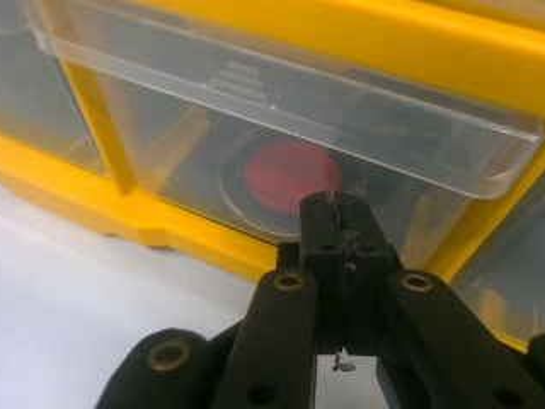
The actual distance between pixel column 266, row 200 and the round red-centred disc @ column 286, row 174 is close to 2.1 cm.
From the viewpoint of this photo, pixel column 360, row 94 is 7.2 cm away.
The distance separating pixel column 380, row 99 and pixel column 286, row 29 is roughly 2.2 cm.
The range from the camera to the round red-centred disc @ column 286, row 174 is 10.5 cm.
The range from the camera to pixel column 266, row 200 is 12.3 cm.
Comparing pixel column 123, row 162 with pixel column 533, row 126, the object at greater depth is pixel column 123, row 162.
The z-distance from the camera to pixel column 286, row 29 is 7.0 cm.
